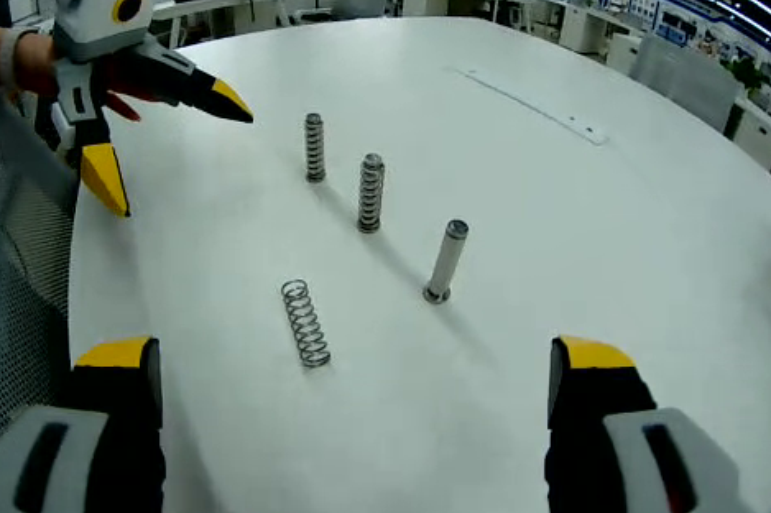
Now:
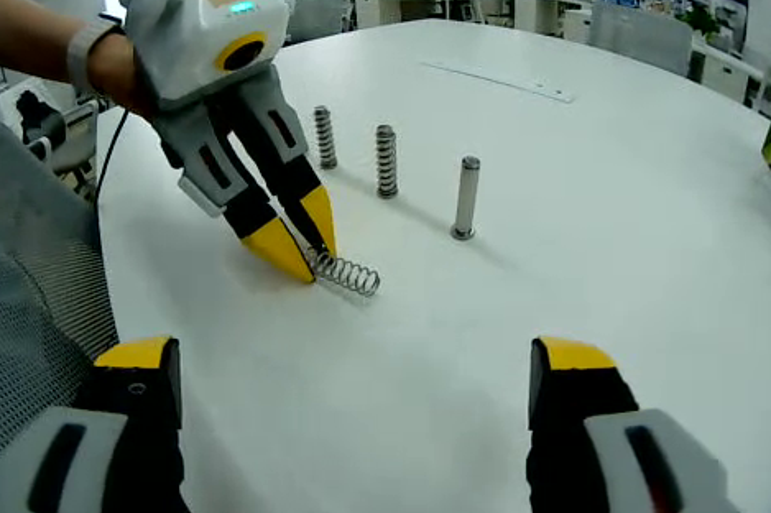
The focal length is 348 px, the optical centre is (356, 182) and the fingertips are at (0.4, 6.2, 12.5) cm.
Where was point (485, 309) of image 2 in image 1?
[435, 395]
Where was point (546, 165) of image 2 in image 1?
[555, 222]
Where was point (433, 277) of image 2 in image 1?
[392, 344]
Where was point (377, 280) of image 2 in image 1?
[327, 355]
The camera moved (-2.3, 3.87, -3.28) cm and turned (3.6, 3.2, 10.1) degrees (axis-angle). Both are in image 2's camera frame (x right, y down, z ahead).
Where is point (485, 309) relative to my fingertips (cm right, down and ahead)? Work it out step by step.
Same point in image 1: (435, 395)
Lens distortion: too large to triangulate
Depth ≈ 18.3 cm
Right of the camera ≈ 7.5 cm
Down from the camera ≈ 7.4 cm
Offset = (right, down, depth) - fingertips = (7.5, 7.4, 18.3) - (0.4, 6.2, 12.5) = (7.1, 1.2, 5.8) cm
Is that point where the fingertips would close? no
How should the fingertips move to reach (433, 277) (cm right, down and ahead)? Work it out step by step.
Same point in image 1: (392, 344)
Lens distortion: too large to triangulate
Depth ≈ 21.0 cm
Right of the camera ≈ 4.8 cm
Down from the camera ≈ 5.9 cm
Offset = (right, down, depth) - fingertips = (4.8, 5.9, 21.0) - (0.4, 6.2, 12.5) = (4.4, -0.3, 8.5) cm
Is that point where the fingertips would close? no
